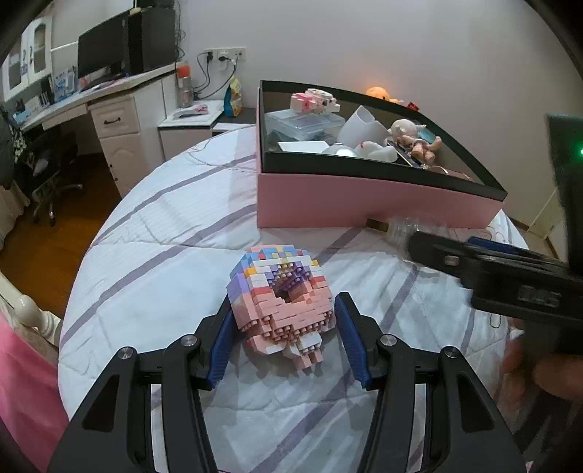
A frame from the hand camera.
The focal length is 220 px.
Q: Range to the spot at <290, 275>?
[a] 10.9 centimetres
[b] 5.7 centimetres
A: [a] 10.9 centimetres
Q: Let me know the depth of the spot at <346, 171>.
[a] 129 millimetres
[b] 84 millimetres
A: [a] 129 millimetres
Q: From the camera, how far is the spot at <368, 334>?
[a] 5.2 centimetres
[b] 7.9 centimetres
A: [b] 7.9 centimetres
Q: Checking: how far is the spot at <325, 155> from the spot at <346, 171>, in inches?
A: 0.7 inches
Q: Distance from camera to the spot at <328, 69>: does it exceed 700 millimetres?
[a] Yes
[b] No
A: [a] Yes
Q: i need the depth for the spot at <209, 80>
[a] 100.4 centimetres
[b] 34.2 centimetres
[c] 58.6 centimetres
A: [a] 100.4 centimetres
